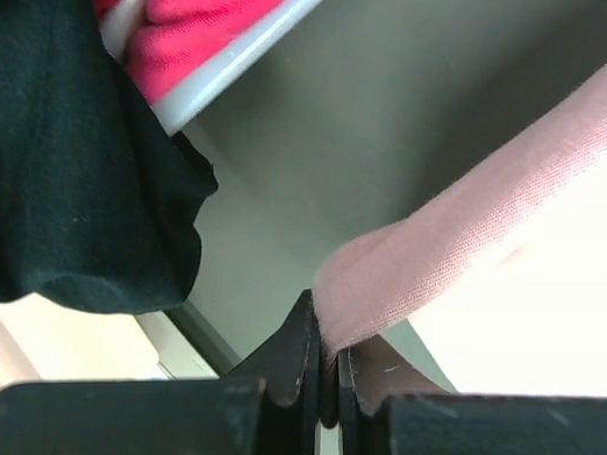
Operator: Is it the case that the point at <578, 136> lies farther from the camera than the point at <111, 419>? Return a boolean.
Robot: true
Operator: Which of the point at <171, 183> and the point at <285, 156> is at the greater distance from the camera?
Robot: The point at <285, 156> is more distant.
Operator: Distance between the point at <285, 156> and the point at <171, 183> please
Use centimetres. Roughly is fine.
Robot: Estimated: 11 centimetres.
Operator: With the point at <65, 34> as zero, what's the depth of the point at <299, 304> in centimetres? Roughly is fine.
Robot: It's 3 centimetres deeper.
